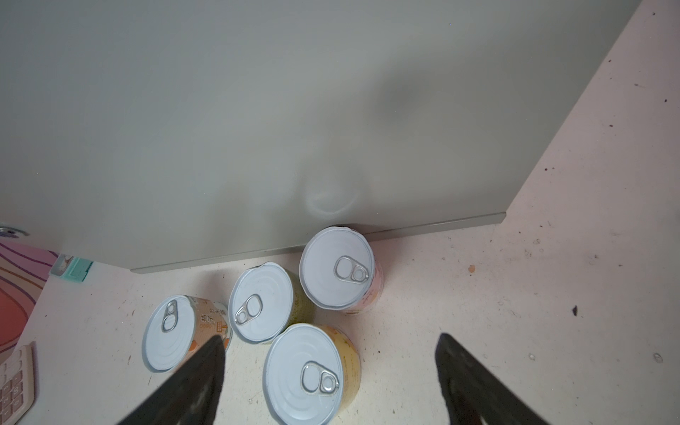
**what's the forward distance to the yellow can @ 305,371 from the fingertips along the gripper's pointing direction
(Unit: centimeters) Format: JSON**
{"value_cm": 6.1}

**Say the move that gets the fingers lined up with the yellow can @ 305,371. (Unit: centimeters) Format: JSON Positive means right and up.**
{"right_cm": -1.5, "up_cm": -11.5}

